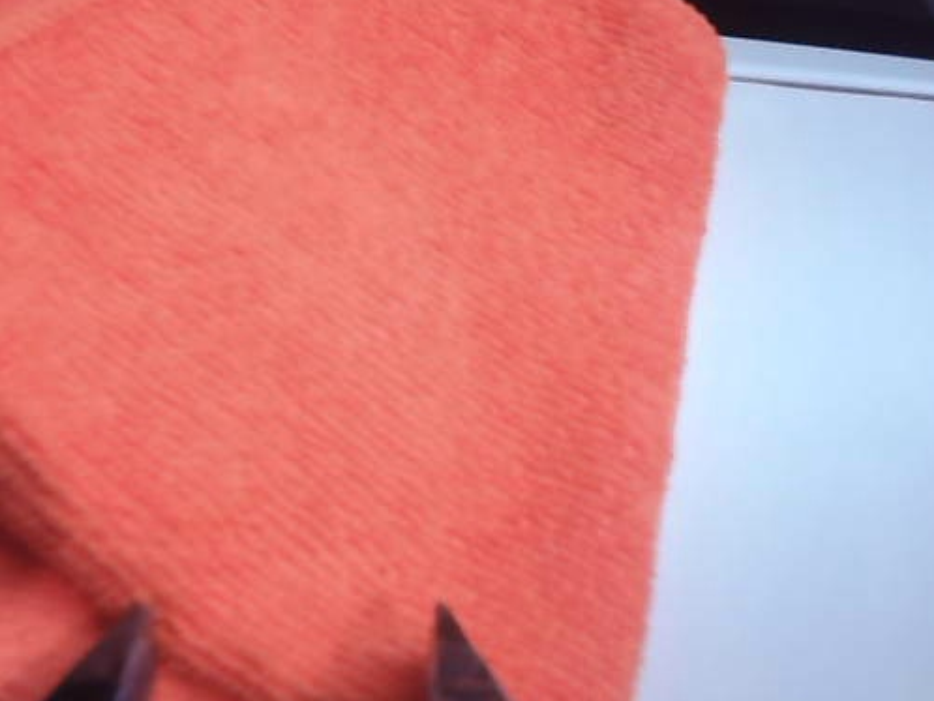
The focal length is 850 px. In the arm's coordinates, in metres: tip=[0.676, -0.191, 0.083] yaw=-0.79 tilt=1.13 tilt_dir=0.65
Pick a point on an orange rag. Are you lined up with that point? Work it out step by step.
Orange rag: pixel (248, 278)
Where the gripper would land if lowered vertically: (268, 663)
Offset right in the image ≈ -0.009 m
Offset up in the image ≈ 0.057 m
Image right, in the arm's axes = (cos(yaw), sin(yaw)) = (cos(-0.79), sin(-0.79)) = (0.704, -0.710)
Image up, in the arm's axes = (-sin(yaw), cos(yaw)) = (0.710, 0.704)
Move = offset right · image right + offset up · image up = -0.009 · (0.704, -0.710) + 0.057 · (0.710, 0.704) = (0.034, 0.047) m
New position = tip + move = (0.676, -0.191) + (0.034, 0.047) = (0.710, -0.144) m
Length of the move = √(0.034² + 0.047²) = 0.058 m
Lined up (within 0.02 m)? 0.058 ≥ 0.02, so no
